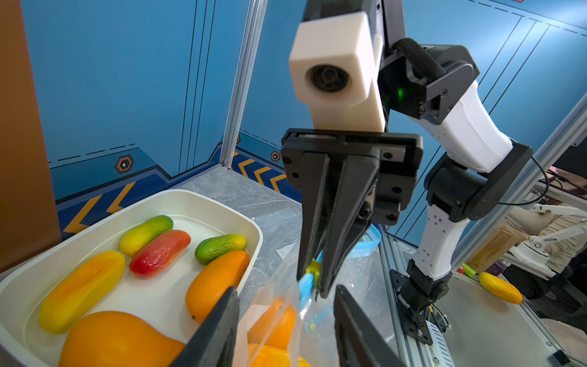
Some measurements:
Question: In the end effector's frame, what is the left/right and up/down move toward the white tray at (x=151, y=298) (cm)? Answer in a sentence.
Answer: The in-plane displacement from the gripper axis to the white tray at (x=151, y=298) amounts to 24.7 centimeters to the left and 26.2 centimeters down.

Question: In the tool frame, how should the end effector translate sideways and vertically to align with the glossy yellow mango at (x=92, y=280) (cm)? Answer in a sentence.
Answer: In the gripper's frame, pointing the fingers straight at the glossy yellow mango at (x=92, y=280) calls for a shift of 31.0 centimeters to the left and 19.4 centimeters down.

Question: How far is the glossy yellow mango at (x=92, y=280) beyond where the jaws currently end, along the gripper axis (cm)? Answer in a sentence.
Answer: The approach-axis offset between the TCP and the glossy yellow mango at (x=92, y=280) is 16.2 centimeters.

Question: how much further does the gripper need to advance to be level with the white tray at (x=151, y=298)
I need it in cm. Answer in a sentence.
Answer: The forward distance from the fingertips along the gripper's pointing direction to the white tray at (x=151, y=298) is 18.0 centimeters.

